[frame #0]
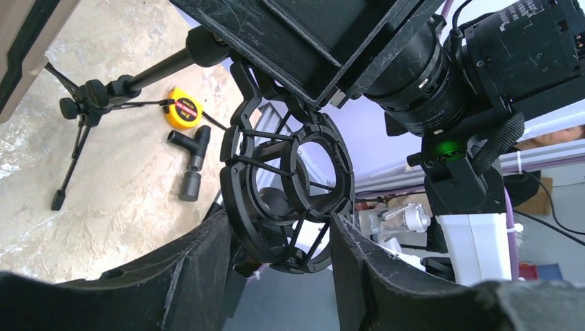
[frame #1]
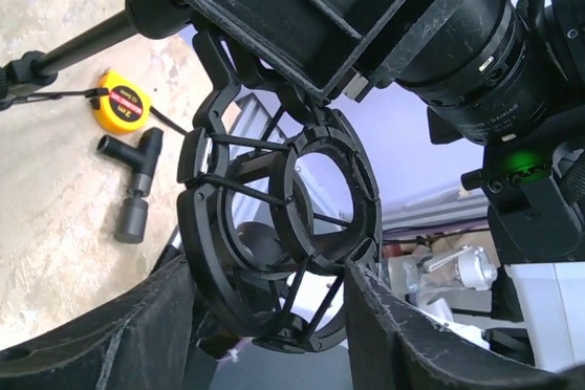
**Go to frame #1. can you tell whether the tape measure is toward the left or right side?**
left

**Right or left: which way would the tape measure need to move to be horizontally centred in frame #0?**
right

